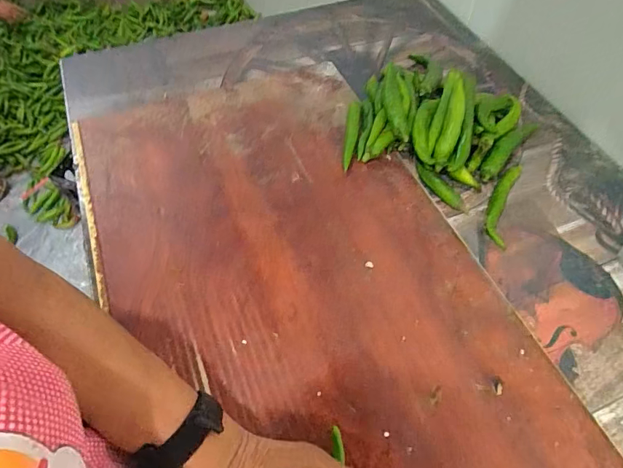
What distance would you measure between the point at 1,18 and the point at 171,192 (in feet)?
6.639

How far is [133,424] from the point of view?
11.05 inches

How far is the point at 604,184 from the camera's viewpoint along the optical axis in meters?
0.598

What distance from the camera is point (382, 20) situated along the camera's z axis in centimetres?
83.4

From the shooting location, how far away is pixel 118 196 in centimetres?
57.1

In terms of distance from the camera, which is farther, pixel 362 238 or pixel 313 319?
pixel 362 238

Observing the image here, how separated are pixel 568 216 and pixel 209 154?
0.481 metres

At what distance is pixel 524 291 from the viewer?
1.608ft

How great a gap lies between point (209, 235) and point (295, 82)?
1.012ft

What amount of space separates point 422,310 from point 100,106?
56.5 centimetres

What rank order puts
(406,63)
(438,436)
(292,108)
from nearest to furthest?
(438,436)
(292,108)
(406,63)

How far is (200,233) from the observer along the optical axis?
1.717 feet

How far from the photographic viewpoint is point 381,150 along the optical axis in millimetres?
594

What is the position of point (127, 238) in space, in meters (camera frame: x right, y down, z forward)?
(-0.220, 0.005, 0.521)

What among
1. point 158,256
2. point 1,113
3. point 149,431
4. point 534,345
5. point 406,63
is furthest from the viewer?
point 1,113

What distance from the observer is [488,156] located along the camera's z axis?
0.585 metres

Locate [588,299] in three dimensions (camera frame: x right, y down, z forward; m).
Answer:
(0.312, 0.074, 0.487)

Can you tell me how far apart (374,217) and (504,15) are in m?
0.767

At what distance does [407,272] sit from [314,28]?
20.71 inches

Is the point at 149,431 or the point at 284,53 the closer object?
the point at 149,431

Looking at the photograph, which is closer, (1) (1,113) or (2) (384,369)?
(2) (384,369)

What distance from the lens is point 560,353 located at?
1.466 feet

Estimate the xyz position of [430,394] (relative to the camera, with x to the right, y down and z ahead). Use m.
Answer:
(0.113, 0.153, 0.409)
